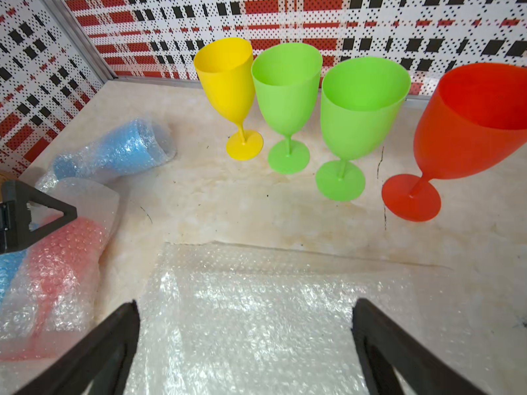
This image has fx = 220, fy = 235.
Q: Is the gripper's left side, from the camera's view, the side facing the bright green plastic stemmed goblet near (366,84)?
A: no
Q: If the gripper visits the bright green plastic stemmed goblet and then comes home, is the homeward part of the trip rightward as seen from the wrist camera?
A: no
